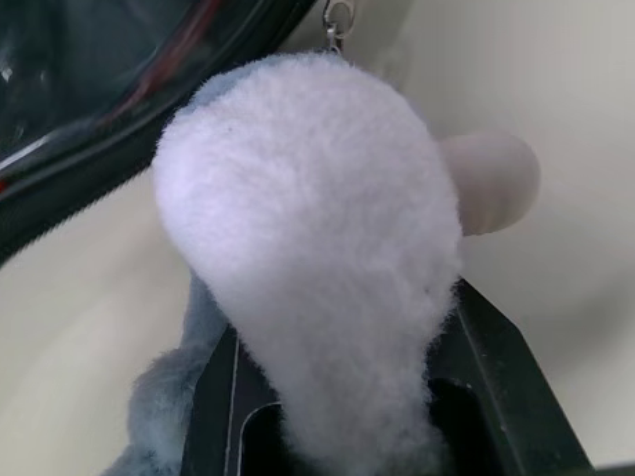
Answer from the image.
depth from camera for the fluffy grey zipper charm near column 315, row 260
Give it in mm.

56 millimetres.

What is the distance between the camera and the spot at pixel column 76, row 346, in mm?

130 millimetres.

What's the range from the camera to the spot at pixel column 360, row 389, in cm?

6 centimetres.

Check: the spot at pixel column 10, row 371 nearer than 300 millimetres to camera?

Yes.

